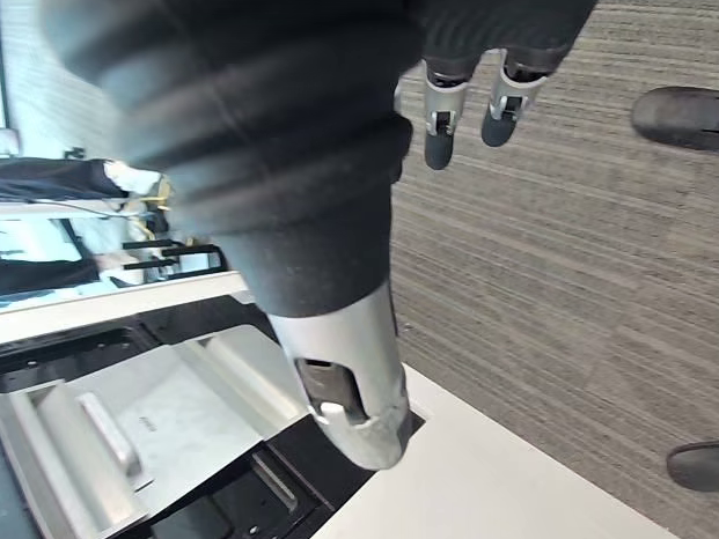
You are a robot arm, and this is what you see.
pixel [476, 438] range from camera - 74 centimetres.
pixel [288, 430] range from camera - 64 centimetres.
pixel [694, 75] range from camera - 44 centimetres.
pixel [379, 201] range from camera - 6 centimetres.
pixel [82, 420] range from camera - 52 centimetres.
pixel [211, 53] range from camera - 5 centimetres.
